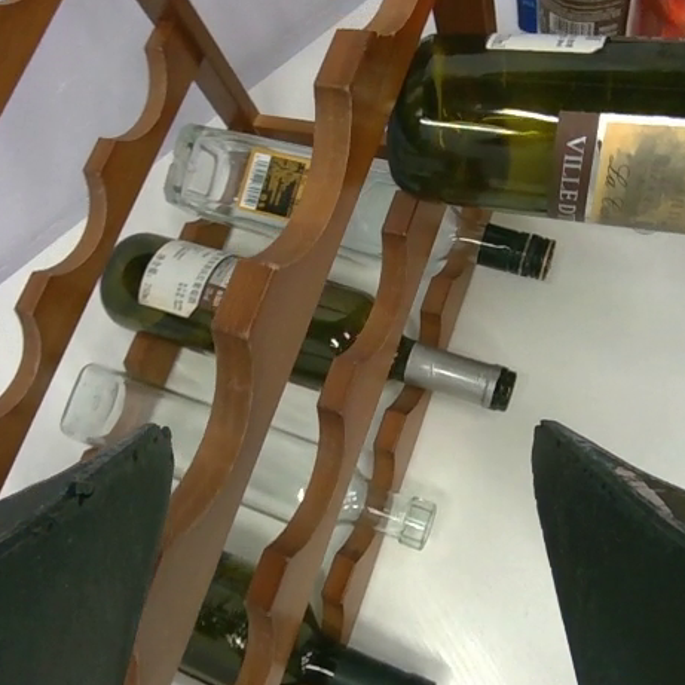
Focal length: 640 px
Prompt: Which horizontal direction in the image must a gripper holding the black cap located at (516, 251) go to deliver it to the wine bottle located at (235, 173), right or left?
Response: Left.

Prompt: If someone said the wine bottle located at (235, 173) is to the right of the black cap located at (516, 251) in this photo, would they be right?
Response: No.

